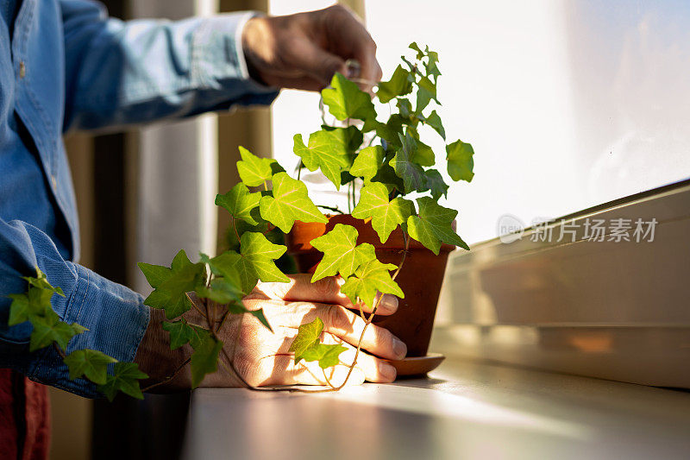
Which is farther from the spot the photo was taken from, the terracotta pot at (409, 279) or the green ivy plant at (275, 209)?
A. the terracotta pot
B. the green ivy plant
A.
